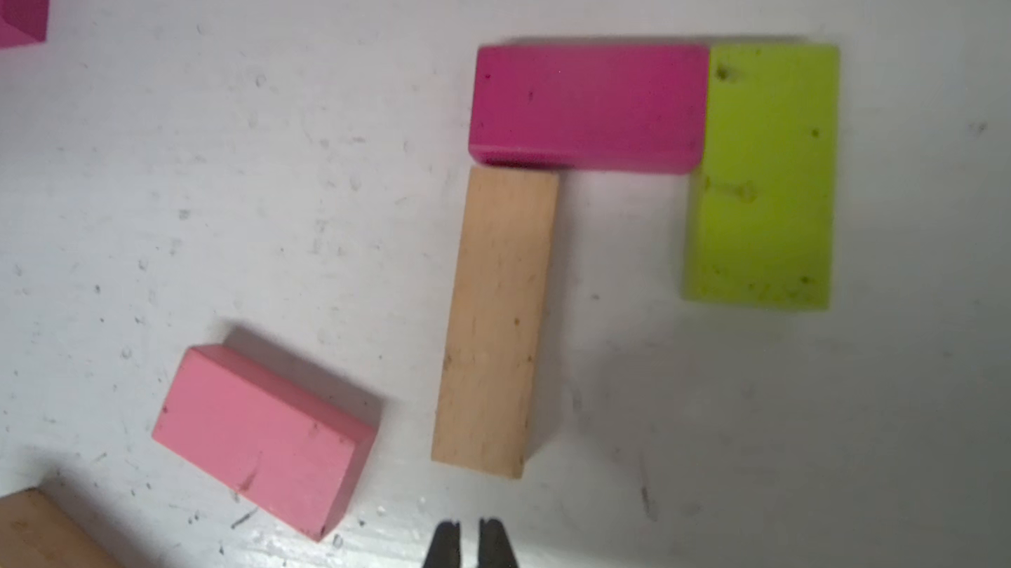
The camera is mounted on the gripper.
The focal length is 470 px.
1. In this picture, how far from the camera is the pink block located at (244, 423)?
13.6 centimeters.
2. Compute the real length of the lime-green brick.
6.1 centimeters.
